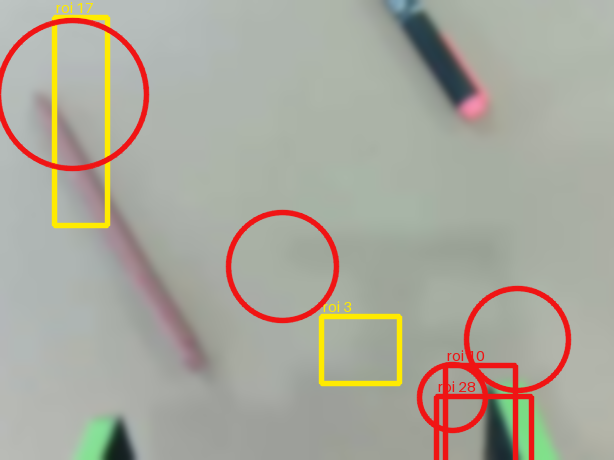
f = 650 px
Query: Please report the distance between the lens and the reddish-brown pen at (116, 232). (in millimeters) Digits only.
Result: 263
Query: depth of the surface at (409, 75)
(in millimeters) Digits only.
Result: 255
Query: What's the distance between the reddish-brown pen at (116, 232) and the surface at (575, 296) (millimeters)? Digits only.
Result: 187
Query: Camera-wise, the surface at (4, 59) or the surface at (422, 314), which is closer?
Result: surface at (422, 314)
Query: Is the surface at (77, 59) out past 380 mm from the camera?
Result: no
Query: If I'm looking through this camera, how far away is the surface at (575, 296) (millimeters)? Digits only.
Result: 236
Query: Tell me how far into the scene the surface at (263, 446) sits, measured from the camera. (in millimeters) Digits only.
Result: 247
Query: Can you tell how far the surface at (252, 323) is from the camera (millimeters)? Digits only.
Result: 253
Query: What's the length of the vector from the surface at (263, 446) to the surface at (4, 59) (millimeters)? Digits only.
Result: 216
